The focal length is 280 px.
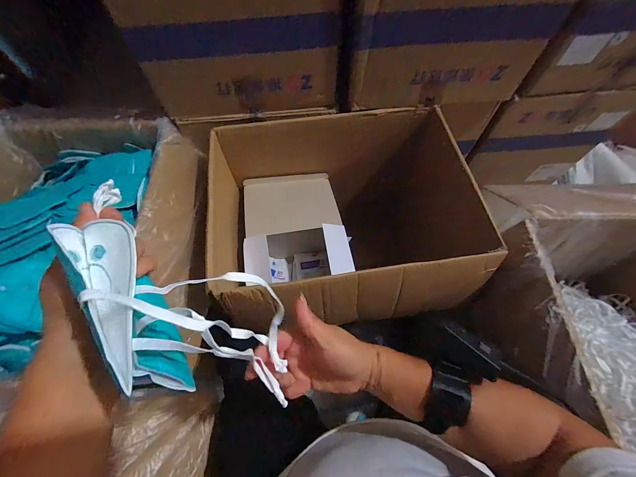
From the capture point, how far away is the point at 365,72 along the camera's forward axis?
608 mm

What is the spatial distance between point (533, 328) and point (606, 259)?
43.7cm

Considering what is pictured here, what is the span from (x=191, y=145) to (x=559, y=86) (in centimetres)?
96.0

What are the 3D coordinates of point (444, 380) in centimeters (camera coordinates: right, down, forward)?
(12.5, 14.1, 27.6)

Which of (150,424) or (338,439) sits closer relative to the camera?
(338,439)

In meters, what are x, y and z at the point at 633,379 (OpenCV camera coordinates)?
(0.648, 0.290, 0.572)

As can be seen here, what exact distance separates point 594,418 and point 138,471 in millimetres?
675

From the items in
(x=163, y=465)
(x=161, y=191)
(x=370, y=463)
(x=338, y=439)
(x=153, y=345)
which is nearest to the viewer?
(x=153, y=345)

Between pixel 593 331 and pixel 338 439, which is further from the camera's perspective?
pixel 593 331

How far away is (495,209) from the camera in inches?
24.96

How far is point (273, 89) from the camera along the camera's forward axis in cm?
64.0

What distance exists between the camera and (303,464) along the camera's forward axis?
13.27 inches

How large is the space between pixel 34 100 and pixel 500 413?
118.2 cm

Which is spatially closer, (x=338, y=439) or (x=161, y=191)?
(x=338, y=439)

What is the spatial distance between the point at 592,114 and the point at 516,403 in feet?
3.102

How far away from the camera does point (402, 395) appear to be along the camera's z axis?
278 millimetres

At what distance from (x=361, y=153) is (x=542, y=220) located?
48.2 cm

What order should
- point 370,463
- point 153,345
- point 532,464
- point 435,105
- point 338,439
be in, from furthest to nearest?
1. point 435,105
2. point 338,439
3. point 370,463
4. point 532,464
5. point 153,345

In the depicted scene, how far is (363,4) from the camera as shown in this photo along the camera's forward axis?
506mm

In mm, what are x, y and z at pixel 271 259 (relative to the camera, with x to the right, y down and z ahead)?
(-144, 65, 857)

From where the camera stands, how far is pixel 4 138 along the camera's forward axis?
672 mm

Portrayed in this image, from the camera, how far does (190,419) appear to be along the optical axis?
1.570 feet

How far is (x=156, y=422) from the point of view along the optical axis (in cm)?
44.5
